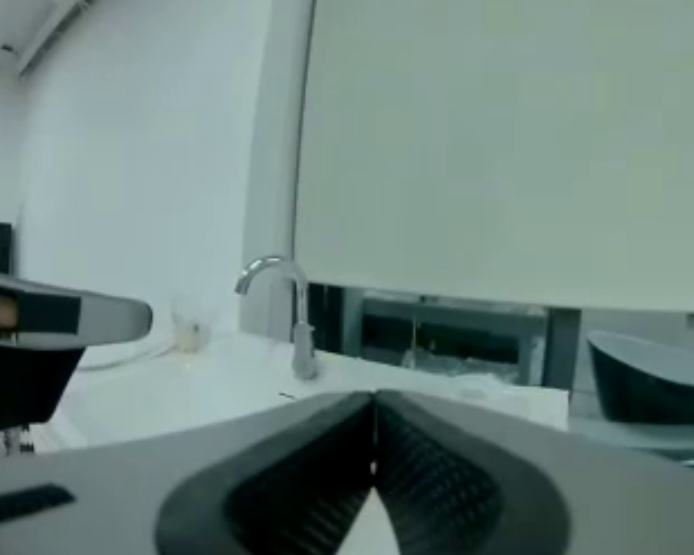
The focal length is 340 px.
**Which is the closer of the two, pixel (133, 212) or pixel (452, 252)?**
Pixel (452, 252)

**Could you check which is nearer to the camera, pixel (621, 106) or pixel (524, 324)?**
Pixel (621, 106)

**What distance is pixel (535, 340) from the camera at?**
121.7 cm

**What's the camera depth reading for pixel (468, 194)?**
76.4 cm

